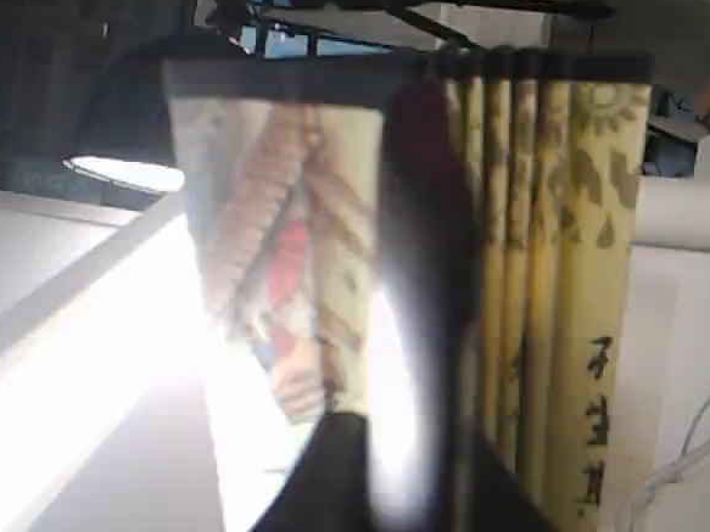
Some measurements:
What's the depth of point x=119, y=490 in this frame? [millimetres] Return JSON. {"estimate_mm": 3741}
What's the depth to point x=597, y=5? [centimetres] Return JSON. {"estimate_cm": 227.4}
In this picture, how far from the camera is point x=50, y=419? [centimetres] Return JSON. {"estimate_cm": 19.2}
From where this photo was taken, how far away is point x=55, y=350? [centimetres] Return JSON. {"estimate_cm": 19.1}
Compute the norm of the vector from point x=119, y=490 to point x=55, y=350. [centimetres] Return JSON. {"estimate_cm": 369.8}
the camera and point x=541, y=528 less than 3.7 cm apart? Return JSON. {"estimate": false}
